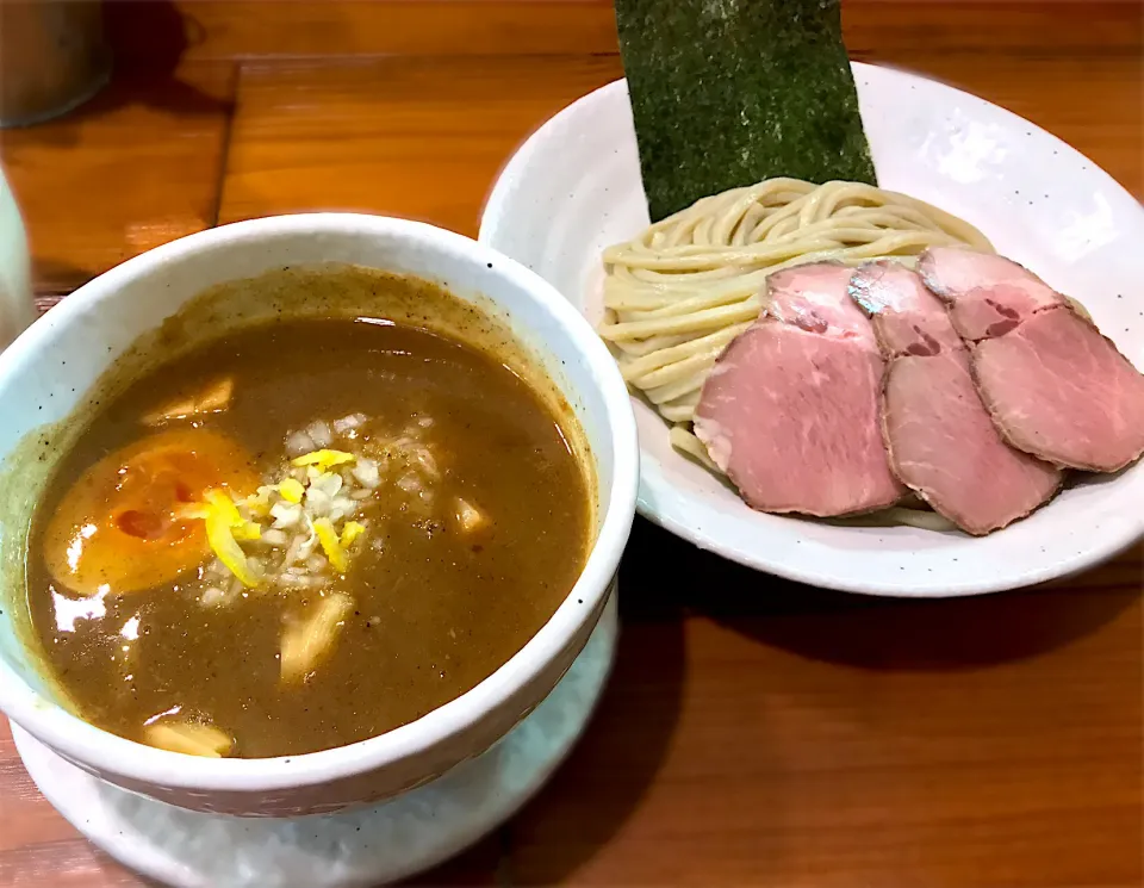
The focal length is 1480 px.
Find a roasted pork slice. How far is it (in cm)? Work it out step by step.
Pixel: (943, 410)
Endpoints: (869, 265), (1000, 527)
Apparent span = sqrt((1000 - 869)**2 + (527 - 265)**2) = 293 px
Actual span ~ 8.6 cm
Depth = focal length * actual span / apparent span = 1480 * 8.6 / 293 = 43.4 cm
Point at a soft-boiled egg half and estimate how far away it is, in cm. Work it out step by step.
Pixel: (142, 511)
Endpoints: (54, 576), (237, 445)
Apparent span = sqrt((237 - 54)**2 + (576 - 445)**2) = 225 px
Actual span ~ 5.4 cm
Depth = focal length * actual span / apparent span = 1480 * 5.4 / 225 = 35.5 cm
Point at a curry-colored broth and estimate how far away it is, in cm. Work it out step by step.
Pixel: (390, 587)
Endpoints: (56, 677), (561, 439)
Apparent span = sqrt((561 - 56)**2 + (677 - 439)**2) = 558 px
Actual span ~ 13.0 cm
Depth = focal length * actual span / apparent span = 1480 * 13.0 / 558 = 34.5 cm
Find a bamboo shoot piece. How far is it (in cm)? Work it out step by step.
Pixel: (194, 403)
Endpoints: (143, 423), (234, 389)
Apparent span = sqrt((234 - 143)**2 + (423 - 389)**2) = 97 px
Actual span ~ 2.5 cm
Depth = focal length * actual span / apparent span = 1480 * 2.5 / 97 = 38.1 cm
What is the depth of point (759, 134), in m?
0.534
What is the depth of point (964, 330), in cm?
45.1
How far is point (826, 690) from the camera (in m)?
0.397
